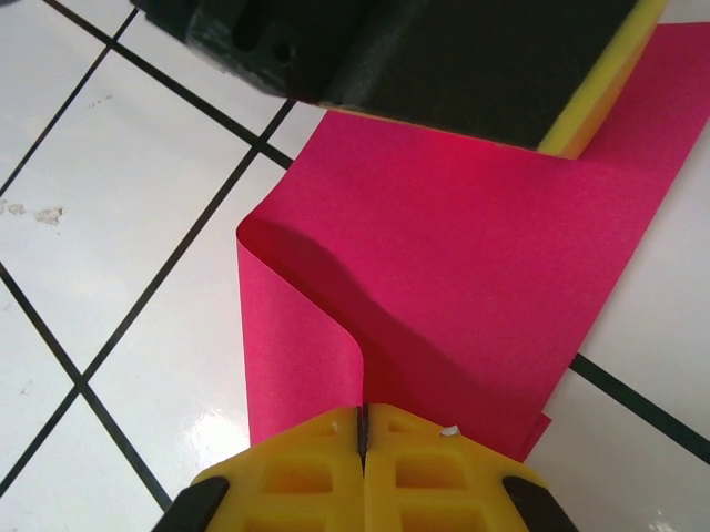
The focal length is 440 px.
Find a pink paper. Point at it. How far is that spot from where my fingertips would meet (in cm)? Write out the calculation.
Where the fingertips would meet: at (364, 432), depth ~ 9.3 cm
Pink paper: at (429, 272), depth ~ 11.5 cm
Forward = object depth - fingertip depth = 11.5 - 9.3 = 2.2 cm
Right of the fingertips ~ 1.8 cm
Down from the fingertips ~ -3.4 cm
Total distance = sqrt(forward**2 + right**2 + down**2) = sqrt(2.2**2 + 1.8**2 + (-3.4)**2) = 4.4 cm
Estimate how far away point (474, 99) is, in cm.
6.6
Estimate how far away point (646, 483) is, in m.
0.09
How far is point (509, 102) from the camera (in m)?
0.07
